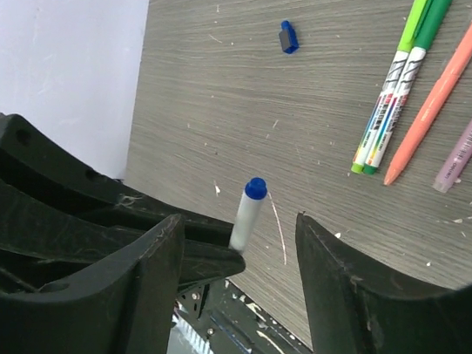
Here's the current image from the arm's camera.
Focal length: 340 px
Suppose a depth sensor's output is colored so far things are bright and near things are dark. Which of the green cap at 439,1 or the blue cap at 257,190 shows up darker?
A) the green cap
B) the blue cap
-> B)
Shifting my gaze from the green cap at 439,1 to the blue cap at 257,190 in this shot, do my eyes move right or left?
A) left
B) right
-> A)
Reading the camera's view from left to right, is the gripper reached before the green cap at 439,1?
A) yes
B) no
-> A)
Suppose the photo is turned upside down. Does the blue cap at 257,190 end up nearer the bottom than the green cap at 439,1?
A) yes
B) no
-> B)
